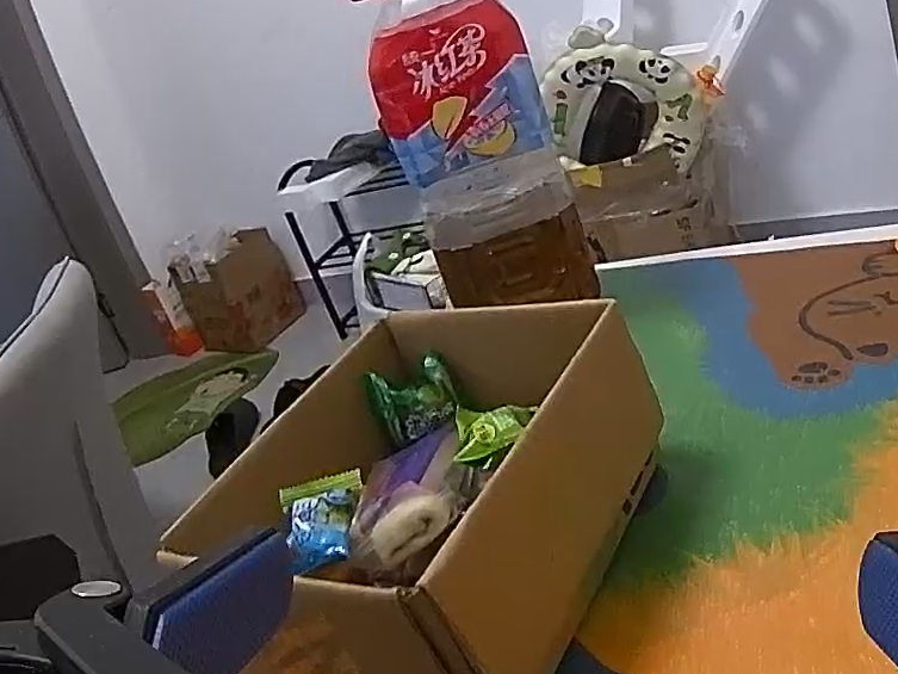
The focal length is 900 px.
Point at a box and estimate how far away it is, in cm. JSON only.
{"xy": [243, 303], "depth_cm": 256.8}
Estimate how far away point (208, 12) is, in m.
2.303
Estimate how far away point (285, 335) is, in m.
2.614
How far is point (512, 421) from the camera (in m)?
0.423
